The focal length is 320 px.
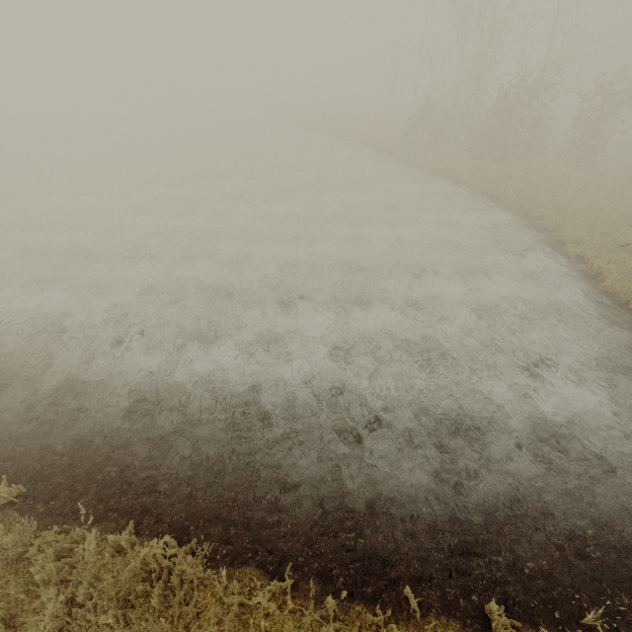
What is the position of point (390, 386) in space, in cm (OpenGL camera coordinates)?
(188, -178, -796)

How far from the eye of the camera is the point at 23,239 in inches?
579

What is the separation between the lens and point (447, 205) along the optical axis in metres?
18.0

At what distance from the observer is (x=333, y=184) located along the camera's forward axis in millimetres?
21891

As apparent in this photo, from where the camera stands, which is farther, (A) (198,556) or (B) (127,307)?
(B) (127,307)

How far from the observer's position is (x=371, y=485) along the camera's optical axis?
6.04 meters

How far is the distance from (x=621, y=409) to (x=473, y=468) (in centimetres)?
425

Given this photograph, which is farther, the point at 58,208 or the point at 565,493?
the point at 58,208

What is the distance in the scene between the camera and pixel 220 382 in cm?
803

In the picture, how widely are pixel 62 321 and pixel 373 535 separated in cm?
1066

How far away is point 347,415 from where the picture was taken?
7285 mm

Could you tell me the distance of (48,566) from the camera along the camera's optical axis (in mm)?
4730

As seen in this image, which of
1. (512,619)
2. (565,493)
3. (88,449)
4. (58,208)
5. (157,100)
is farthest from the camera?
(157,100)

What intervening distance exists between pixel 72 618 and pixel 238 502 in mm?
2606

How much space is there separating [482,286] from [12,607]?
13810 mm

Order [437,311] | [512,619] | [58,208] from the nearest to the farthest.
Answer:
[512,619] < [437,311] < [58,208]

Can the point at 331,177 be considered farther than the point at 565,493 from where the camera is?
Yes

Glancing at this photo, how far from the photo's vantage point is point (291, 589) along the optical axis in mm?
4812

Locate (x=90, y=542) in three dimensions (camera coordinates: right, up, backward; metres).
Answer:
(-3.53, -3.54, -4.94)

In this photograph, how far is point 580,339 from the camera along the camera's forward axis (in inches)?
366

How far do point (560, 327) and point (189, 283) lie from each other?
12557 mm

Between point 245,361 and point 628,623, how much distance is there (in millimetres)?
8215
